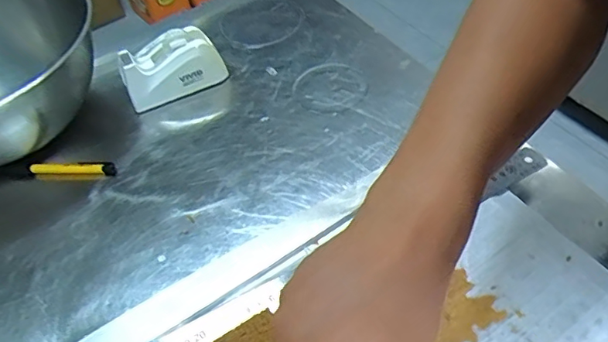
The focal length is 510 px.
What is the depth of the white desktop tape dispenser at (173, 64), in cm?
58.8
